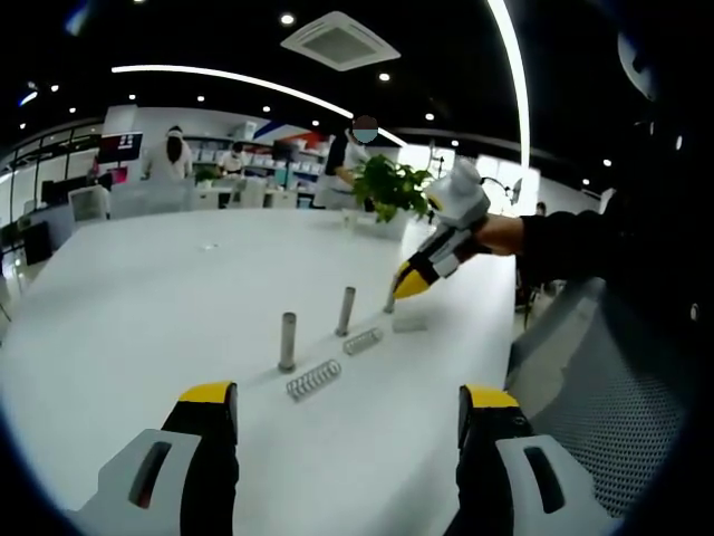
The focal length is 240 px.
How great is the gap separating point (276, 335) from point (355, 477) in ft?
0.561

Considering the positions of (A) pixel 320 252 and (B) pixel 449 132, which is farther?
(B) pixel 449 132

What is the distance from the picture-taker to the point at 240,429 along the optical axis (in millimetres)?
128

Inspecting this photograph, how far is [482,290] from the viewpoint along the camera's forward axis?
0.528 m

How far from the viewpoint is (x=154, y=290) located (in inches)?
9.90

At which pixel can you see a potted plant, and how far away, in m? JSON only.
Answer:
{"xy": [391, 184], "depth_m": 0.819}

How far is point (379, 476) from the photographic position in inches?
4.55

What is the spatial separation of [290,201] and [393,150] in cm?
331.8

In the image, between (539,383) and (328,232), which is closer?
(539,383)

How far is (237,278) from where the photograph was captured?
0.354 metres

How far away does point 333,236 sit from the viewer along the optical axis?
79.1 centimetres

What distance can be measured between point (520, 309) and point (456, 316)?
322.2 cm

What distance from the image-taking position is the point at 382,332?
11.55 inches

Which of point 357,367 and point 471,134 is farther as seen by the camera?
point 471,134

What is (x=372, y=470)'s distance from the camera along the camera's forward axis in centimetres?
12.0

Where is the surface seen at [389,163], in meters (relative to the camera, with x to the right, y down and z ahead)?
(0.133, -0.429, 0.825)

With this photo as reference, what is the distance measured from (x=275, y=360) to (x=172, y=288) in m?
0.214

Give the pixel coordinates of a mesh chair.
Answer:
(591, 381)

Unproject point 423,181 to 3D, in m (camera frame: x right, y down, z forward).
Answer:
(0.253, -0.351, 0.803)
